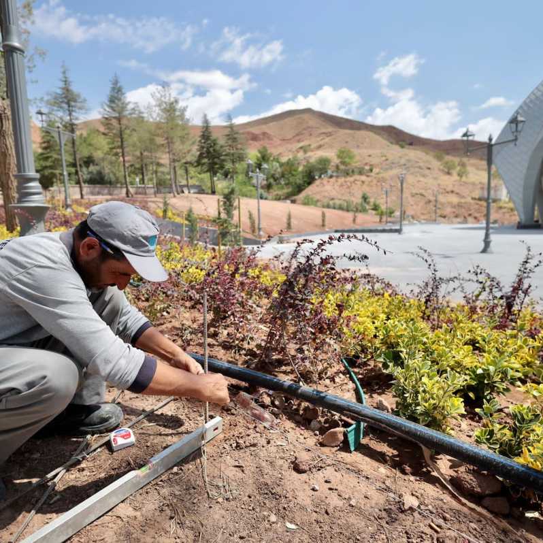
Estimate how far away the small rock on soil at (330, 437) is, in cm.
200.6
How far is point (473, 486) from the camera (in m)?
1.75
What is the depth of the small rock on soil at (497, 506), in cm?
167.8
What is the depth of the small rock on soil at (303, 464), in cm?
182.5
